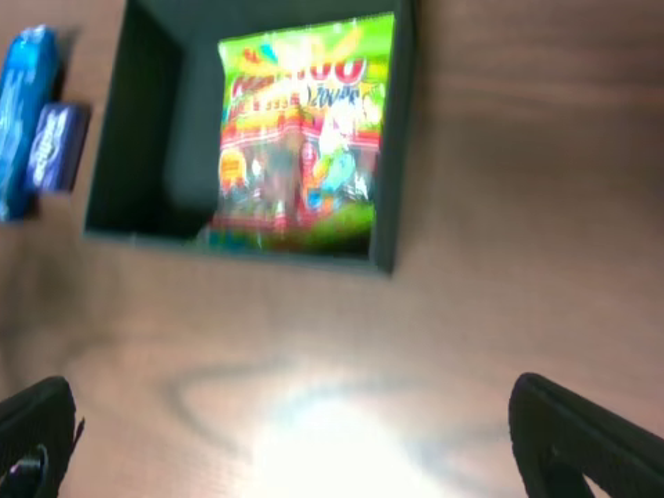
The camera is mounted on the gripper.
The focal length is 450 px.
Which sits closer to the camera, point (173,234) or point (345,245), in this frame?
point (345,245)
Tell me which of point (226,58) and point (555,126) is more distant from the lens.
point (226,58)
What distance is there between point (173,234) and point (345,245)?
about 5.8 inches
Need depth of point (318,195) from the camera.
about 12.3 inches
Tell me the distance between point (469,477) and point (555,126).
about 9.0 inches
